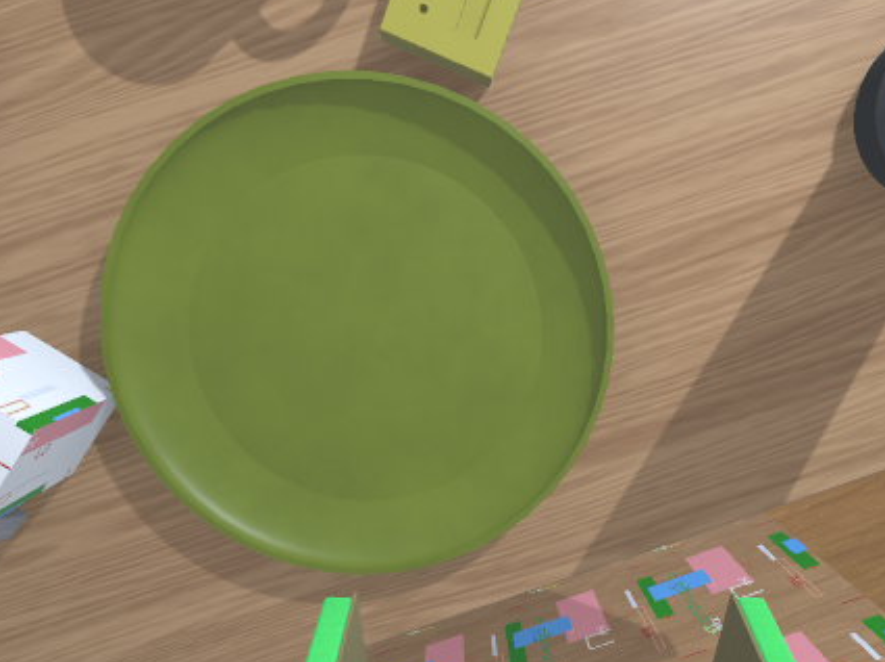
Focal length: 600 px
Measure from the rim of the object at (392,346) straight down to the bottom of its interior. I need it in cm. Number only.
1.6
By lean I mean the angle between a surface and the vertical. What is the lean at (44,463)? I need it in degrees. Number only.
0
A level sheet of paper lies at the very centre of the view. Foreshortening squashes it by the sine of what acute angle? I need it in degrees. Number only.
82
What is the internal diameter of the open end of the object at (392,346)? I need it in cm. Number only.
25.0
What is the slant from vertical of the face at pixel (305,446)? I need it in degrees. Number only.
90
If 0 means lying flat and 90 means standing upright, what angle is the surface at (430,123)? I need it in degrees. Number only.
22
